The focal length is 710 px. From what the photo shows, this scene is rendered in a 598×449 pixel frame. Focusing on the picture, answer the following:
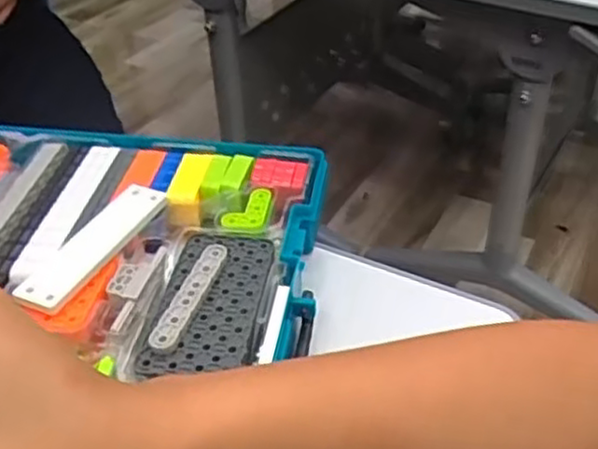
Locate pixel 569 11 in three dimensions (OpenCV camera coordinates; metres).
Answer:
(0.284, -0.223, 0.725)

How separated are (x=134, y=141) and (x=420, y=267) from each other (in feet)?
2.34

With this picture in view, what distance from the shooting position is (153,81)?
6.670ft

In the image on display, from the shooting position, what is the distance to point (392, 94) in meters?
1.58

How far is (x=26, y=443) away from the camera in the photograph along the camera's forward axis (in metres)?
0.21

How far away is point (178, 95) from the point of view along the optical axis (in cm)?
204.7

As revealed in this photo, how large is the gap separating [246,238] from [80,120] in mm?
756

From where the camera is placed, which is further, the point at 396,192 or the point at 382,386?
the point at 396,192

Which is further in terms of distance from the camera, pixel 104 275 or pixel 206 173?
pixel 206 173

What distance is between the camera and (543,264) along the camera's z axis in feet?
4.26

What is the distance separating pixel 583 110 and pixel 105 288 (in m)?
1.18

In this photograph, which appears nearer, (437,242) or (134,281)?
(134,281)

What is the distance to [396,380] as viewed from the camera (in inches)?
10.96

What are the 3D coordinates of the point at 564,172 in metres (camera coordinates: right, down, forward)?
(0.557, -0.110, 1.446)

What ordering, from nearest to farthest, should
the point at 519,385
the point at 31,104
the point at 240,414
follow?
the point at 240,414, the point at 519,385, the point at 31,104

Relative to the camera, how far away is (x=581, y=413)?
288 millimetres

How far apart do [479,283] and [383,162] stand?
0.62 m

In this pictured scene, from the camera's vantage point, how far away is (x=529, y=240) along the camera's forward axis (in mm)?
1355

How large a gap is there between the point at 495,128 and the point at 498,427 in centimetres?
142.1

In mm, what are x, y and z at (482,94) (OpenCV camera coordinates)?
(429, -303, 1626)

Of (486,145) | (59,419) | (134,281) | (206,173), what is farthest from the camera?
(486,145)

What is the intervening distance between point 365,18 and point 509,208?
0.56 meters

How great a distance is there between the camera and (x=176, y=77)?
2.02 m
